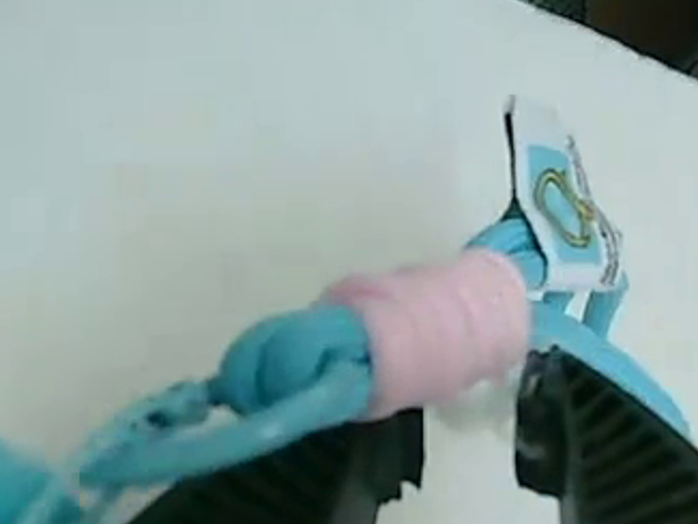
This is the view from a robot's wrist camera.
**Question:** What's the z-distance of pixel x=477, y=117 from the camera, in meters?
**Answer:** Its depth is about 0.373 m.

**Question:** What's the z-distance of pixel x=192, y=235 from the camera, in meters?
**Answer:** Its depth is about 0.354 m.

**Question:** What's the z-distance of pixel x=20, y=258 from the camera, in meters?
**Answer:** Its depth is about 0.356 m.

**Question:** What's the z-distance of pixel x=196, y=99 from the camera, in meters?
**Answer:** Its depth is about 0.394 m.

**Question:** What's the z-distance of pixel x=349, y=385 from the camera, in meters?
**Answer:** Its depth is about 0.118 m.

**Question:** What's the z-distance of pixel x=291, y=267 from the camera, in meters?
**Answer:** Its depth is about 0.341 m.

